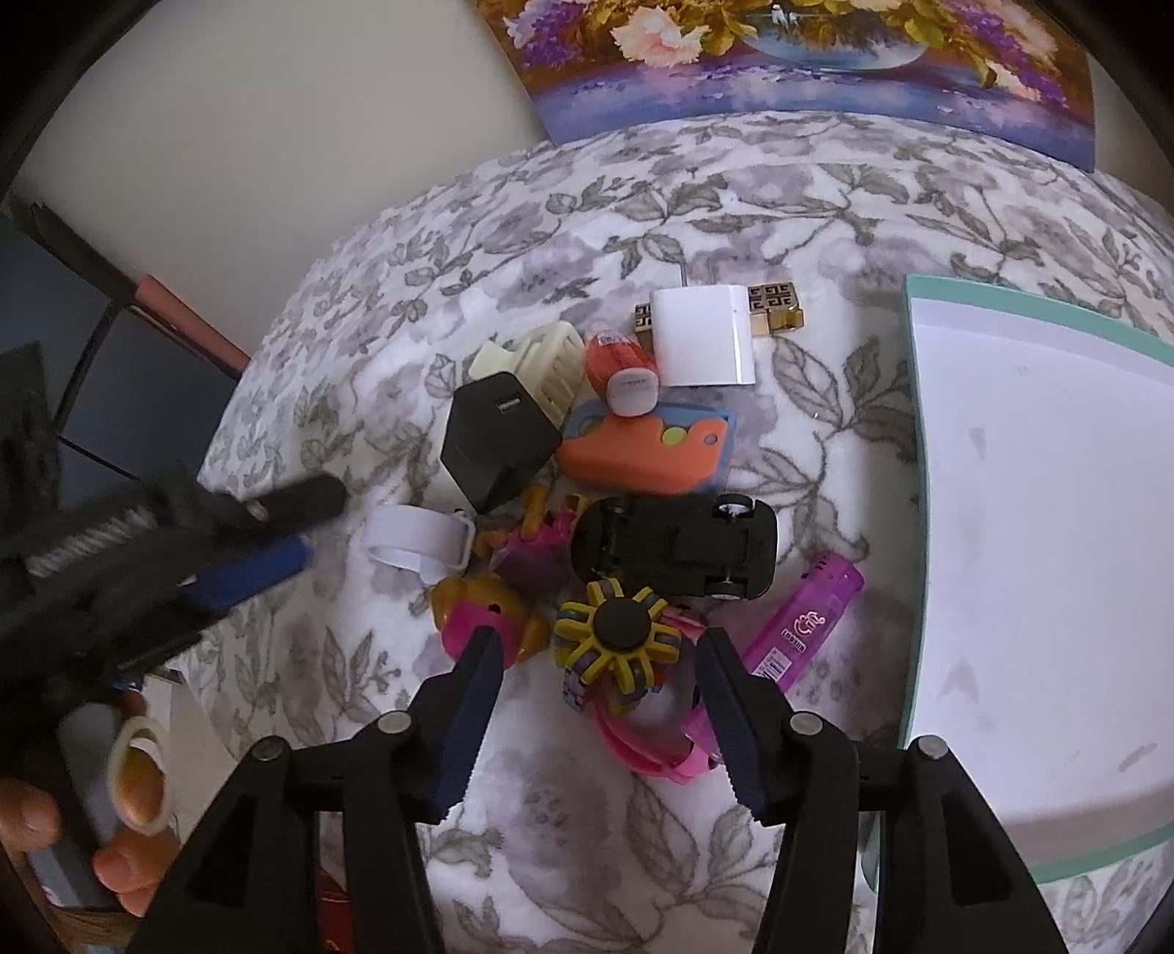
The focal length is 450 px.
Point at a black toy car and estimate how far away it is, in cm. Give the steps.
Position in the image: (676, 547)
Opposite edges: (673, 496), (675, 601)
Size in the image = √((675 − 673)² + (601 − 496)²) = 105 px
Real size ≈ 3.7 cm
Depth = focal length × real size / size in the image = 450 × 3.7 / 105 = 15.9 cm
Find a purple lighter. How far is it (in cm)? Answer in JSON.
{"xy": [803, 621], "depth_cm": 13.2}
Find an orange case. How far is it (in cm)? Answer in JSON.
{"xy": [646, 452], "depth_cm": 17.2}
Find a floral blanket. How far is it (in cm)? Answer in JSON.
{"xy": [843, 219], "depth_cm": 19.2}
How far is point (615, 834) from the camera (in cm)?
14.4
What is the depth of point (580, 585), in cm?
17.5
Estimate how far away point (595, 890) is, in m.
0.136
